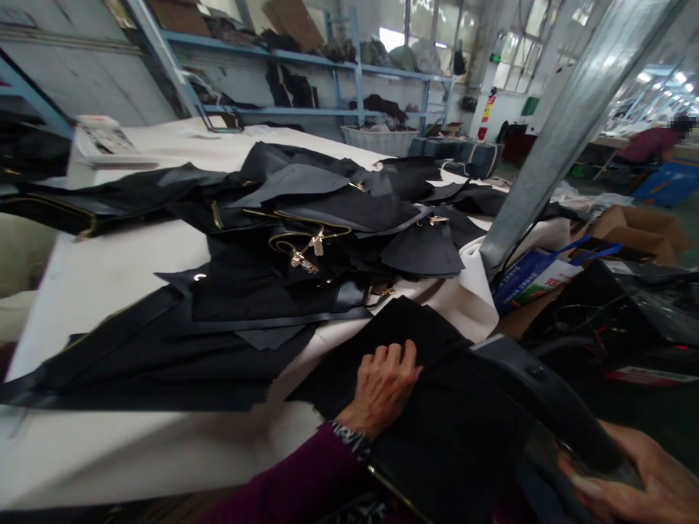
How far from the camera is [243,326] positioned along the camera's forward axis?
35.9cm

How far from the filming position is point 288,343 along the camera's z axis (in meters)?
0.331

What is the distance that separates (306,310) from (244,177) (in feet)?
2.099

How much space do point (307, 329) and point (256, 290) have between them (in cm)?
11.9

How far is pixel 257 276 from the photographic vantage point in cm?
42.4

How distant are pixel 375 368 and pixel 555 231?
97.1 cm

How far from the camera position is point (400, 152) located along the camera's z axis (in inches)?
130.87

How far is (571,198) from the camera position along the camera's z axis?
50.67 inches

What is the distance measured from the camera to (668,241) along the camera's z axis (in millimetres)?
842

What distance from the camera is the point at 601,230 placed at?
3.690ft

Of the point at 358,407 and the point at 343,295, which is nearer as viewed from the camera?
the point at 358,407

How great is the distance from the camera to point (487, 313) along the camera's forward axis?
36.6 centimetres

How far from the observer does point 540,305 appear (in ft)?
2.264

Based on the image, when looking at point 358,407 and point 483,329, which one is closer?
point 358,407

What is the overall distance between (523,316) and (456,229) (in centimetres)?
55.0

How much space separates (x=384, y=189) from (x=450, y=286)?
478 mm

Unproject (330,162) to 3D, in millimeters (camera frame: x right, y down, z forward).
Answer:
(-44, -387, 718)

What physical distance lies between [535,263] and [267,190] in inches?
34.39

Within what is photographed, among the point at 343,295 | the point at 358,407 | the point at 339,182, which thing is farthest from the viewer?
the point at 339,182

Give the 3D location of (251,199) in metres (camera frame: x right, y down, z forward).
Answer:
(-0.175, -0.158, 0.516)

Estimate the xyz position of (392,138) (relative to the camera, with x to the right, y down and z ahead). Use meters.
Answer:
(0.602, -2.209, 3.070)

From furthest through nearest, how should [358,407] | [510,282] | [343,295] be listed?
[510,282]
[343,295]
[358,407]

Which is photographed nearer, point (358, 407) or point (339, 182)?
point (358, 407)
